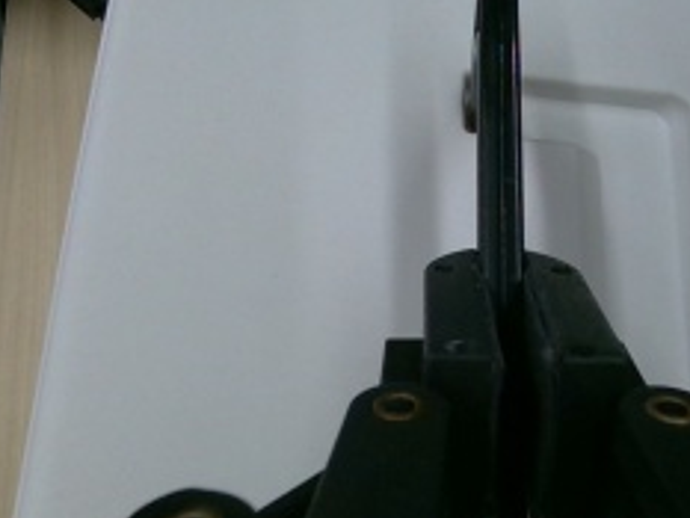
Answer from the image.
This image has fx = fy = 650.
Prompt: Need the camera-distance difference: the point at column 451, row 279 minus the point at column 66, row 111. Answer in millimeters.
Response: -272 mm

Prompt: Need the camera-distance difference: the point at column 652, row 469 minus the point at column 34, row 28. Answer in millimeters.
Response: -328 mm

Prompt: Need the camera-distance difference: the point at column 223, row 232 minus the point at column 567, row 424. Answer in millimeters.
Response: 93 mm

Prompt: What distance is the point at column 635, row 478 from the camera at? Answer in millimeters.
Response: 61 mm

